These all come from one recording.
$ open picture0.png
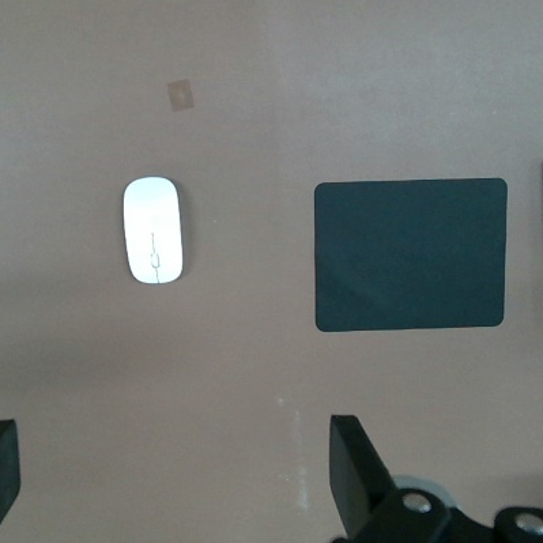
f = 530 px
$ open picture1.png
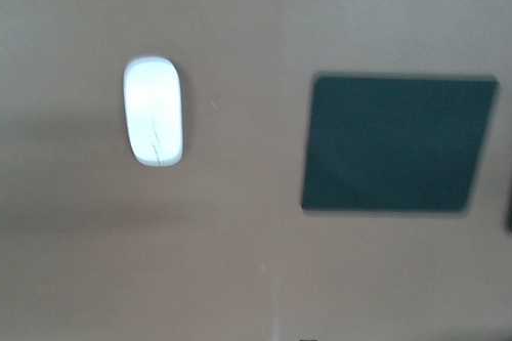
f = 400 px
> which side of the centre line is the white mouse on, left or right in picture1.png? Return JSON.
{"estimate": "left"}
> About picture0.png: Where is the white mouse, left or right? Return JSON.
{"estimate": "left"}
